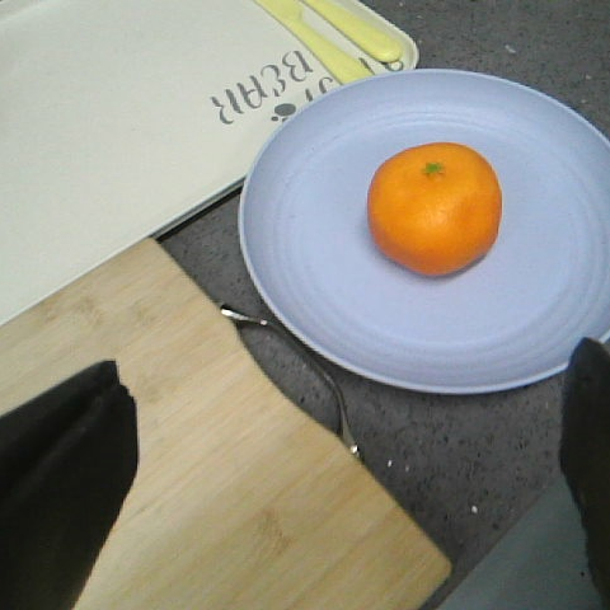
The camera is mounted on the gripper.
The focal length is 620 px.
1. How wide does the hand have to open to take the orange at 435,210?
7.0 centimetres.
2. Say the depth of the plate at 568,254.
35.8 centimetres.
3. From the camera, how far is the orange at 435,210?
31.1 centimetres.
